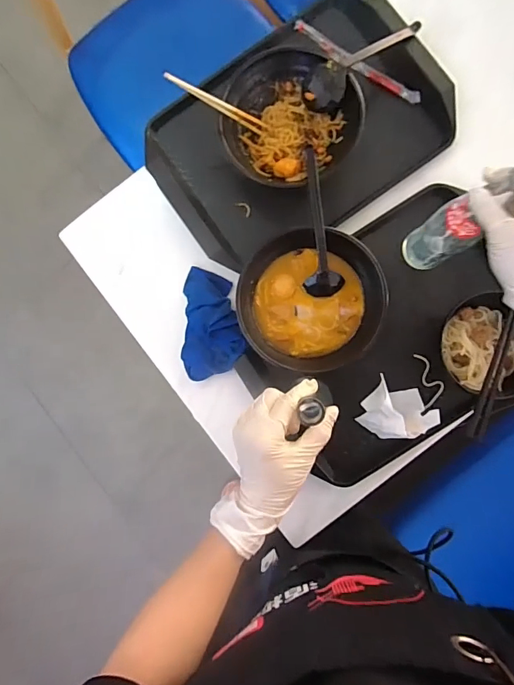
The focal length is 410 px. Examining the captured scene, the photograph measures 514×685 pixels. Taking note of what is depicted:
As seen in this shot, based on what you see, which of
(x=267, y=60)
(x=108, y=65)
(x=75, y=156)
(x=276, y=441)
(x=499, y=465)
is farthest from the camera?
(x=75, y=156)

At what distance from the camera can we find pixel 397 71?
24.14 inches

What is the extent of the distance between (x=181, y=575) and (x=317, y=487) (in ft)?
0.91

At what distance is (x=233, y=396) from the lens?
23.05 inches

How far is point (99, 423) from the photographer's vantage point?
4.334 feet

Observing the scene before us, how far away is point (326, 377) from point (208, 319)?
0.655ft

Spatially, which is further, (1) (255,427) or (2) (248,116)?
(2) (248,116)

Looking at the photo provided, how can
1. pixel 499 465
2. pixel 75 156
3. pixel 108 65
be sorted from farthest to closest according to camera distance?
pixel 75 156
pixel 108 65
pixel 499 465

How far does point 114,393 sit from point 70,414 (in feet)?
0.65

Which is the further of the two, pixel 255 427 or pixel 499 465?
pixel 499 465

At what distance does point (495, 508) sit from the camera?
0.73 metres

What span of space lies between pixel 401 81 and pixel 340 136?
0.457 feet

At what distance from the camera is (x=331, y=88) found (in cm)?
55.2

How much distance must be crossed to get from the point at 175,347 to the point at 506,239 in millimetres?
432

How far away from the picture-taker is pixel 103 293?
619 millimetres

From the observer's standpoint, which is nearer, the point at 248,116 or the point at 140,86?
the point at 248,116

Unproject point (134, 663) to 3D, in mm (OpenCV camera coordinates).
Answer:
(-99, 261, 328)

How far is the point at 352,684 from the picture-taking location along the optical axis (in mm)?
226

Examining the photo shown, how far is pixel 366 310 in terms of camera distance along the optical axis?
1.834ft

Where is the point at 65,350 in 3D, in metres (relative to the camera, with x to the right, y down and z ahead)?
(-0.615, 0.028, 1.311)

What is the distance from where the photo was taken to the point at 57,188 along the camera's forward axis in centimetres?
151.8

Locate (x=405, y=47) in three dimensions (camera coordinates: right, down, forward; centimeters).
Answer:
(21.4, -42.5, 60.0)

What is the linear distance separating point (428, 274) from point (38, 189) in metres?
1.47
